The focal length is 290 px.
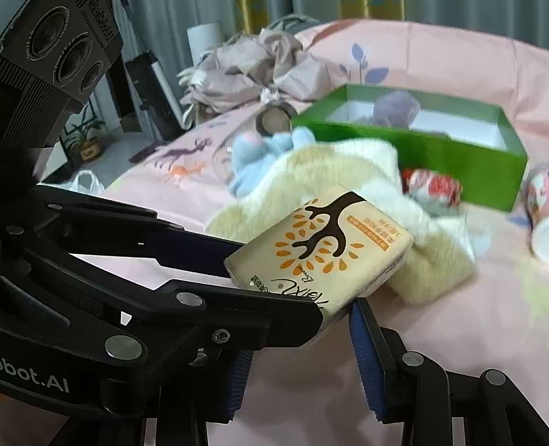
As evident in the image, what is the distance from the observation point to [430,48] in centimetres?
45.4

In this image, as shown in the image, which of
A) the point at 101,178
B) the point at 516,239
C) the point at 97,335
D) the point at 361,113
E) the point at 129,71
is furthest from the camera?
the point at 101,178

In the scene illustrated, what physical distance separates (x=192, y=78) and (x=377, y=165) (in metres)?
0.55

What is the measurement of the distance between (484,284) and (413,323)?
7.3 centimetres

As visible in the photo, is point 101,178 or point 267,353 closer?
point 267,353

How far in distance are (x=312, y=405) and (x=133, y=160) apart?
1814mm

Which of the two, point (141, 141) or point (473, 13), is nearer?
point (473, 13)

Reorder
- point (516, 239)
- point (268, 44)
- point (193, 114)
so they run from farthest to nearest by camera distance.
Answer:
point (193, 114) > point (268, 44) > point (516, 239)

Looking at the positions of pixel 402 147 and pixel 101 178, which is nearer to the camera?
pixel 402 147

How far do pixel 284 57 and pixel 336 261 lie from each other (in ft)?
1.94

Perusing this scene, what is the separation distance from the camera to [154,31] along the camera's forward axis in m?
1.27

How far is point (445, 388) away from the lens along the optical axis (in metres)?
0.06

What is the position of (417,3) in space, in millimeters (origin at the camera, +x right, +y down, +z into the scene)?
(470, -778, 688)

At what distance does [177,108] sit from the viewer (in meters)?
1.26

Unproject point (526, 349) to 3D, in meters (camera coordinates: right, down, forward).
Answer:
(0.168, 0.086, 0.124)

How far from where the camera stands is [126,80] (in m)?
1.97

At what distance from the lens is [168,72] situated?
1.44 m

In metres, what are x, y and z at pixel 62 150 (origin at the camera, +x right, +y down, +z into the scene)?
(-1.535, -0.522, 1.603)

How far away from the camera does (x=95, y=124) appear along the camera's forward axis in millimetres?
1908

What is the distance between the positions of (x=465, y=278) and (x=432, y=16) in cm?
98.5

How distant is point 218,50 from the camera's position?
606mm

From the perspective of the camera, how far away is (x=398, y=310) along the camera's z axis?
7.06 inches

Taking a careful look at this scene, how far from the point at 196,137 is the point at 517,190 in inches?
19.77
